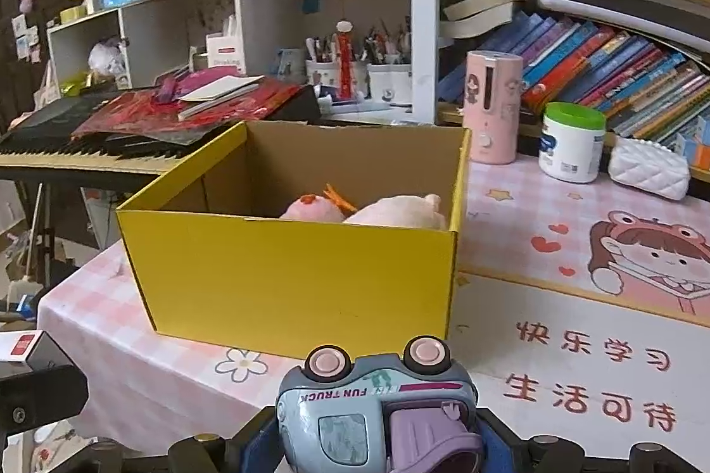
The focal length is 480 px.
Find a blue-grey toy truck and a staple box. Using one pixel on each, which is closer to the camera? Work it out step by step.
Blue-grey toy truck: at (375, 423), depth: about 11.4 cm
Staple box: at (11, 349), depth: about 13.5 cm
Comparison: 11.4 < 13.5
Closer to the camera: blue-grey toy truck
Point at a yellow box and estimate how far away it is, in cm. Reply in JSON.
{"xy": [296, 277], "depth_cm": 29.7}
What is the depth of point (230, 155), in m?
0.45
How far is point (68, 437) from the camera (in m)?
1.08
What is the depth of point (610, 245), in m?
0.48
